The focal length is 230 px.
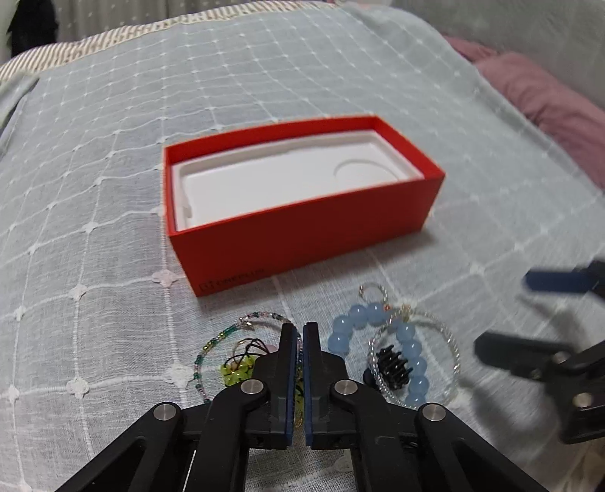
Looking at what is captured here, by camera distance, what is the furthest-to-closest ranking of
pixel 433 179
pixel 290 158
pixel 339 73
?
pixel 339 73 → pixel 290 158 → pixel 433 179

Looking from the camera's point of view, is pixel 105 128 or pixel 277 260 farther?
pixel 105 128

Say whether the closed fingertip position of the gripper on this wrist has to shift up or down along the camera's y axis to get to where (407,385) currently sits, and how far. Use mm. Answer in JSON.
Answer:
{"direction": "down", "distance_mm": 39}

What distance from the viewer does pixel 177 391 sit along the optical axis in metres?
0.12

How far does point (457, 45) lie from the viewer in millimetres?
771

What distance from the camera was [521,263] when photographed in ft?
0.64

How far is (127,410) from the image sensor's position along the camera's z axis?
11.1cm

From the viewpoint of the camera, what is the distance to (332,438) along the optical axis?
6.3 cm

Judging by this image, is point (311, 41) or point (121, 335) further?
point (311, 41)

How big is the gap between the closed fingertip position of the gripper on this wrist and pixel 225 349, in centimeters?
4.8

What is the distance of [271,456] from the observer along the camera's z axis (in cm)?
10.7

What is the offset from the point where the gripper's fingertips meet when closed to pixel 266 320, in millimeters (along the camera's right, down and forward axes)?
(-21, 4, 27)

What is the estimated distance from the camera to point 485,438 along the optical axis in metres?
0.11

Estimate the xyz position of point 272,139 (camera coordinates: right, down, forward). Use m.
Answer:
(-0.023, -0.088, 0.198)

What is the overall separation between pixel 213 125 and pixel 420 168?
259mm

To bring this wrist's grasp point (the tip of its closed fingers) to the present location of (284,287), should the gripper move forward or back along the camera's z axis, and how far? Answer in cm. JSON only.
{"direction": "forward", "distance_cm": 4.3}

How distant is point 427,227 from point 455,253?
0.03 meters

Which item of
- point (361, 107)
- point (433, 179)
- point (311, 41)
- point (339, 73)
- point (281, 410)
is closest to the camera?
point (281, 410)

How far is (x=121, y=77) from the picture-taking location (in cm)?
44.5

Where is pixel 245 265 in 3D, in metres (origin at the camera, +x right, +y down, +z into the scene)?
(-0.034, 0.007, 0.162)

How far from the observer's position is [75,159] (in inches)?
10.58

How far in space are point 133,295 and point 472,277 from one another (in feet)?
0.81

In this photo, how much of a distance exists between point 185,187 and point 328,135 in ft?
0.39

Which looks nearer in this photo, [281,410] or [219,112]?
[281,410]

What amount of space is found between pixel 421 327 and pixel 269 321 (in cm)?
9.5

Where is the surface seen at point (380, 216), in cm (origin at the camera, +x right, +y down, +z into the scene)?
(5.2, -2.5, 17.7)

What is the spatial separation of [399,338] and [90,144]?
0.45 m
